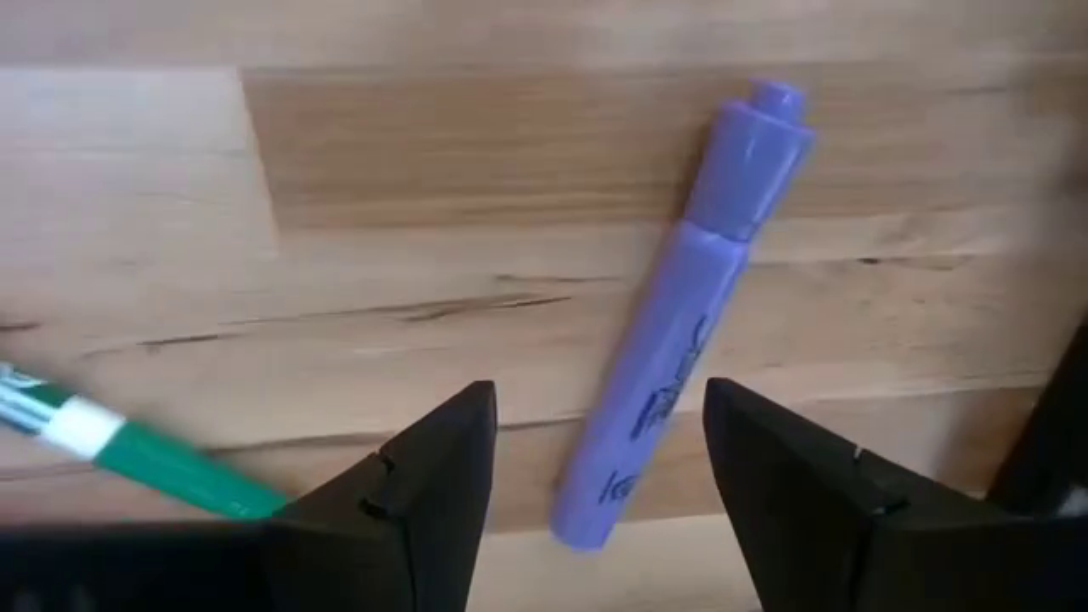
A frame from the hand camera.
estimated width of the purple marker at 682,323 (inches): 0.7
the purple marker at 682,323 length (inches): 5.1
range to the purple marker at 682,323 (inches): 4.9
